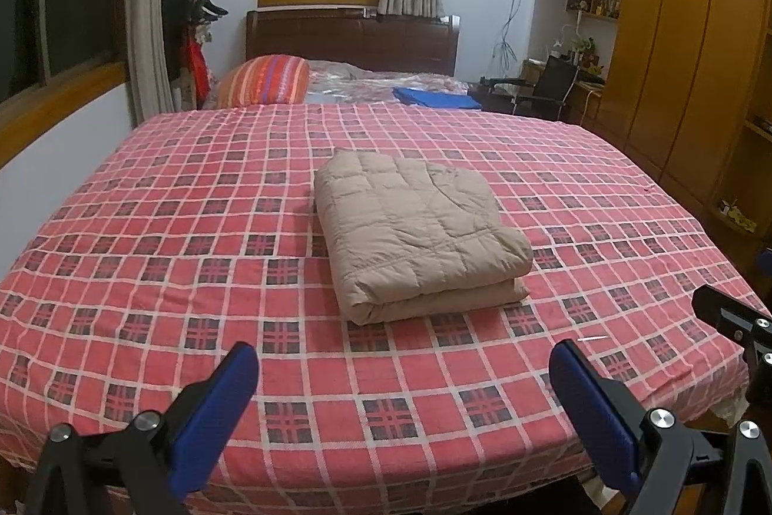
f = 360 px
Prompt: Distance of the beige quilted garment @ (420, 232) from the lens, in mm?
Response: about 404mm

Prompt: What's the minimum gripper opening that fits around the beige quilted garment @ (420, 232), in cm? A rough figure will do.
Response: about 22cm

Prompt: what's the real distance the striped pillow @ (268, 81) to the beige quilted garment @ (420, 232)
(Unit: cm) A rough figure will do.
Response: about 149cm

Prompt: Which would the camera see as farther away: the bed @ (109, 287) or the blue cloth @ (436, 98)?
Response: the blue cloth

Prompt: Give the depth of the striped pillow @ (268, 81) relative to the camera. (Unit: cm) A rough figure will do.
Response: about 151cm

